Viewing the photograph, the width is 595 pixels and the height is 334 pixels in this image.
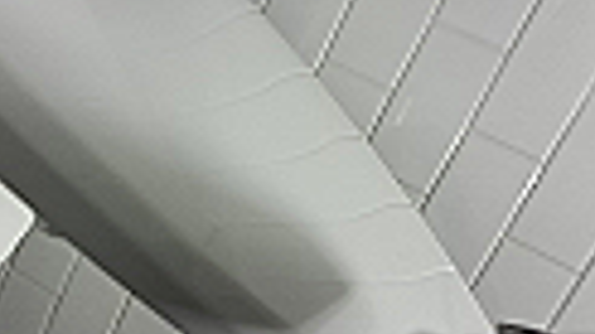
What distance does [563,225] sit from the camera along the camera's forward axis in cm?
44.6

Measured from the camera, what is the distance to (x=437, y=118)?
0.453 meters

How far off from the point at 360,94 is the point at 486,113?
0.127 metres

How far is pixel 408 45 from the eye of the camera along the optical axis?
450 mm

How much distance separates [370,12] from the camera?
455 millimetres

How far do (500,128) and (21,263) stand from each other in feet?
1.946

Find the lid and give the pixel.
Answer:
(181, 60)

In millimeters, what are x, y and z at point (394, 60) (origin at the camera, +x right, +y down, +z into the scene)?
(99, -109, 453)

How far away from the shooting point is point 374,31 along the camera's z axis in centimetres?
45.5

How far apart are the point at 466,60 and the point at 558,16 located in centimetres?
9.4

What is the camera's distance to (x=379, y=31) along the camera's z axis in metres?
0.454

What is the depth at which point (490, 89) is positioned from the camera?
445mm

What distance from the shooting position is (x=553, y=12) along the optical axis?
0.435 meters

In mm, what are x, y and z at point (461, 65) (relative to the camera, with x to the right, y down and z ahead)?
(164, -101, 443)

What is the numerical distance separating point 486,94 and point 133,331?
1.603 feet
